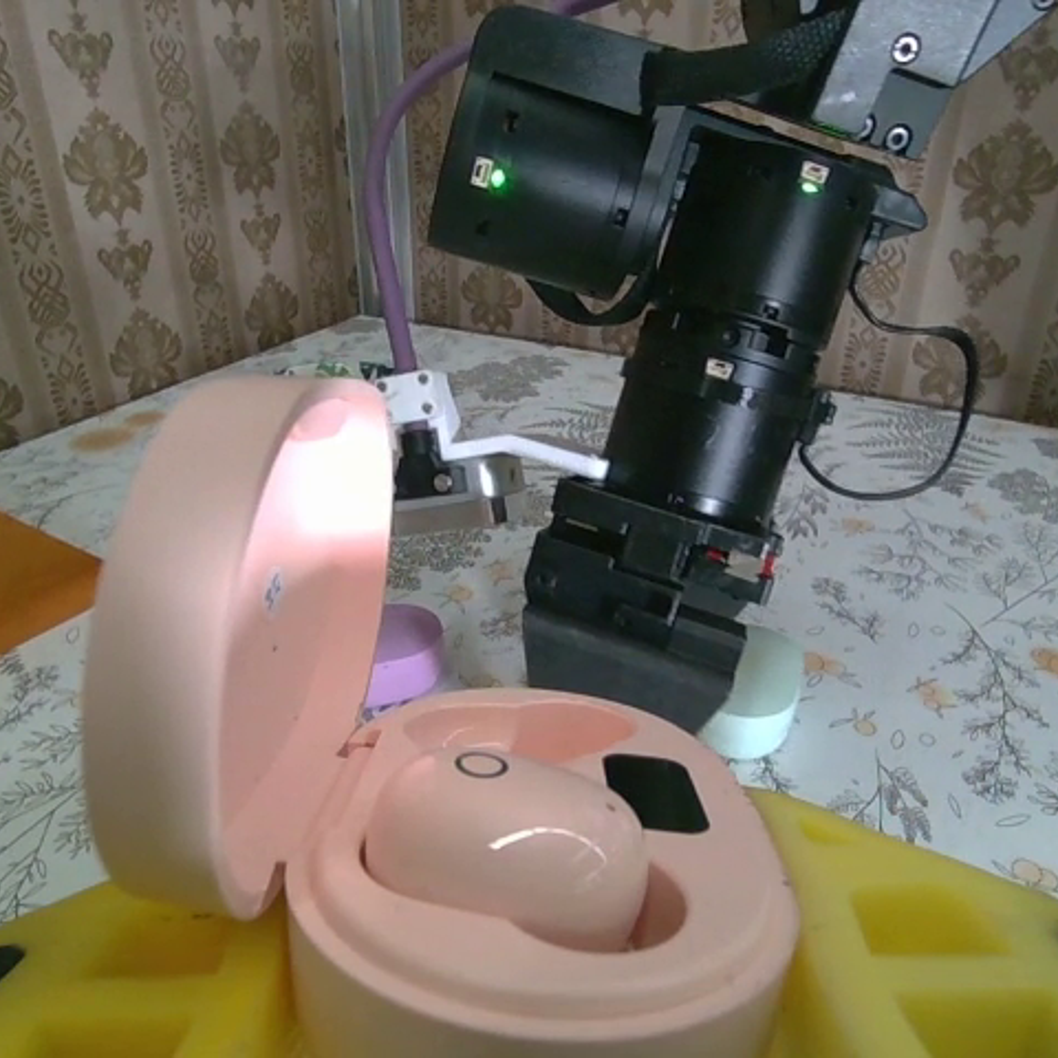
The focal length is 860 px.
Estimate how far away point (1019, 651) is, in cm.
37.6
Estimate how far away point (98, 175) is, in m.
0.59
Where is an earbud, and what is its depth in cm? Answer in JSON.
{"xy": [501, 836], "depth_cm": 6.2}
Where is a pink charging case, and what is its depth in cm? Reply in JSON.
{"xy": [289, 545], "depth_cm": 8.7}
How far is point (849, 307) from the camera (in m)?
0.69
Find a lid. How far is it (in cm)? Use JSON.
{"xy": [173, 684], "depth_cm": 5.4}
